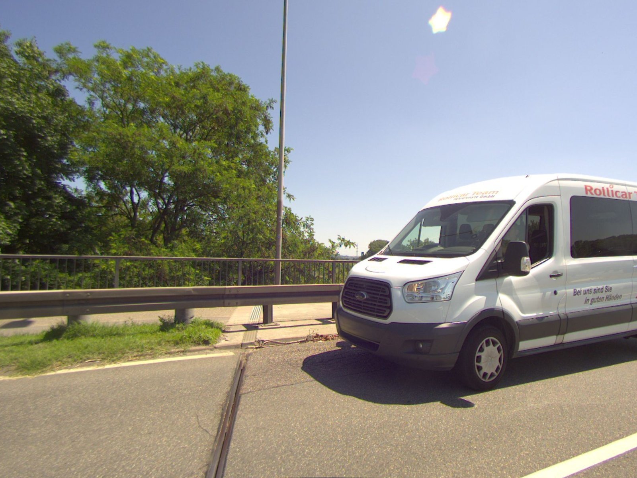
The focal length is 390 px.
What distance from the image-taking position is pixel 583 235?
4840 mm

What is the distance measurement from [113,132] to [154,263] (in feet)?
11.1

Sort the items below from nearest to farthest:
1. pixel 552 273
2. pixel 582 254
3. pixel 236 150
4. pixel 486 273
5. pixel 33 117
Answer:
pixel 486 273 → pixel 552 273 → pixel 582 254 → pixel 33 117 → pixel 236 150

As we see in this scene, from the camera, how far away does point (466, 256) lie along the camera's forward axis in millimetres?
4438

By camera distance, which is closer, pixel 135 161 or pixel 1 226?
pixel 1 226

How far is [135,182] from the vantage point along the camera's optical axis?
11.1m

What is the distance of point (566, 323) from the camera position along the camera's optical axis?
15.2 ft

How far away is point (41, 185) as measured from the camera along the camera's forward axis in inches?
448

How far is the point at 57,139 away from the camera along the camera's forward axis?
11411 millimetres

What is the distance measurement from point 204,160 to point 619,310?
867 cm

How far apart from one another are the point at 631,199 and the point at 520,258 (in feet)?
8.68

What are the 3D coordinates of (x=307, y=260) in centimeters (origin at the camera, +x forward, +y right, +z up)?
(1013, -28, -53)

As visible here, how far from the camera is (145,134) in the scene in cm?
1012

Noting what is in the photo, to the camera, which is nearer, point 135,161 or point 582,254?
point 582,254

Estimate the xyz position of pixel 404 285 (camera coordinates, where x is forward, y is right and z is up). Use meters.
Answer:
(4.63, 1.02, -0.53)

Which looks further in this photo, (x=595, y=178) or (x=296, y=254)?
(x=296, y=254)

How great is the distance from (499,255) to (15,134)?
43.6 feet

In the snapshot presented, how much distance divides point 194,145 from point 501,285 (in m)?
8.24

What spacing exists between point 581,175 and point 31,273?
1084cm

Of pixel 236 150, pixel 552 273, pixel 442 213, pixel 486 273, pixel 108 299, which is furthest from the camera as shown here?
pixel 236 150

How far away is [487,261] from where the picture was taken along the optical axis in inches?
166

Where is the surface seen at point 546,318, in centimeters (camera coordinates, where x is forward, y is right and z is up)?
(450, 267, -90)

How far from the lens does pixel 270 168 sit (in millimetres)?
14662
